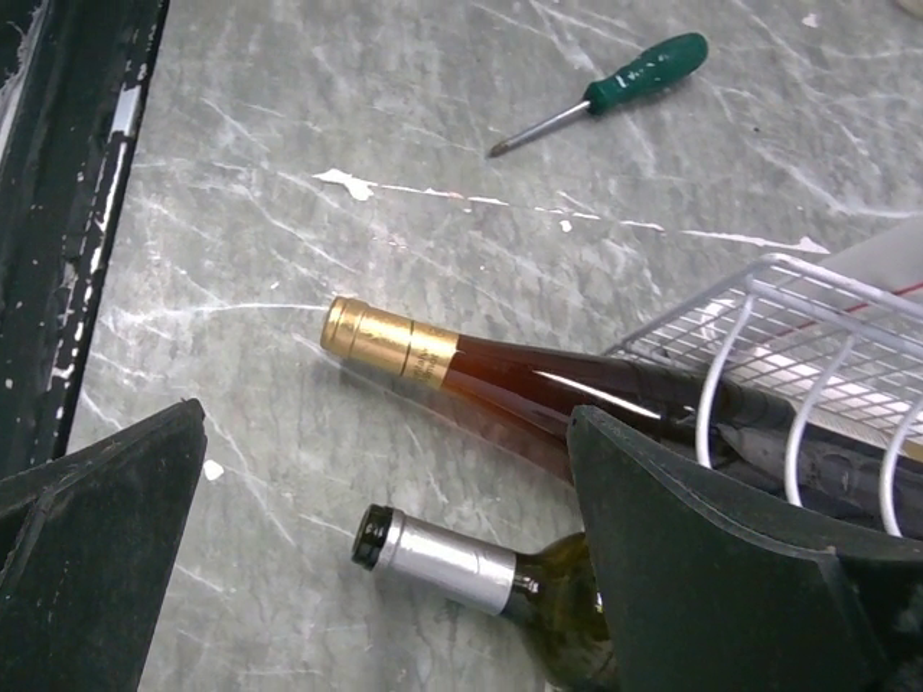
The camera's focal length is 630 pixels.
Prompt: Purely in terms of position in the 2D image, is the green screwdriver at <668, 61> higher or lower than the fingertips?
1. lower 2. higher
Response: 2

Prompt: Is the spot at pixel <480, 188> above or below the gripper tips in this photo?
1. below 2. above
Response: 2

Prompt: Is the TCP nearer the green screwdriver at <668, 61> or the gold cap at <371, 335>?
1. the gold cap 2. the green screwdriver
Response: 1

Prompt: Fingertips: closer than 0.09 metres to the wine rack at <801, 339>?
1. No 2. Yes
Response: 1

